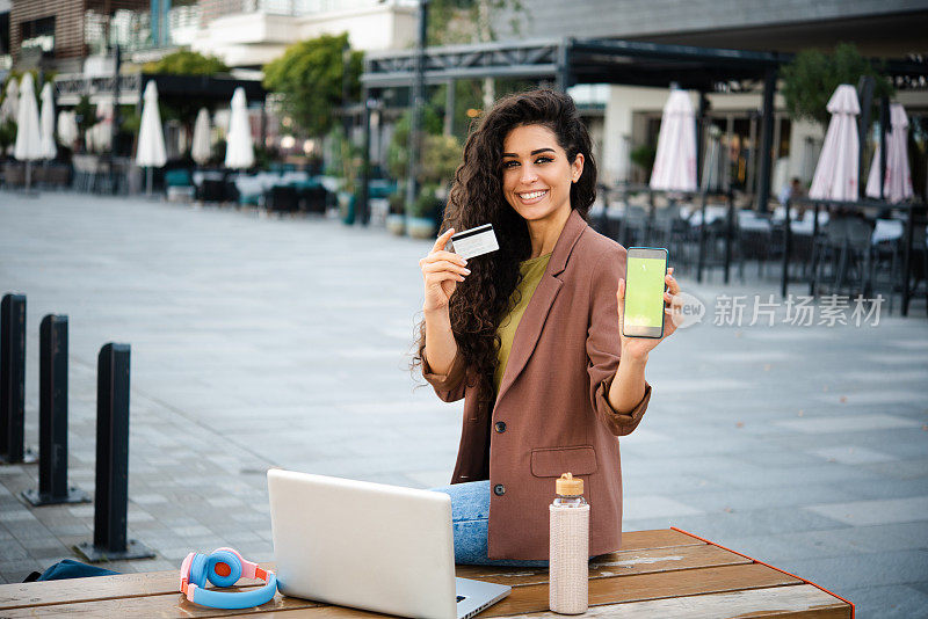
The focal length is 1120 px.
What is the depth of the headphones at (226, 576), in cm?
221.7
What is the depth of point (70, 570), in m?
2.779
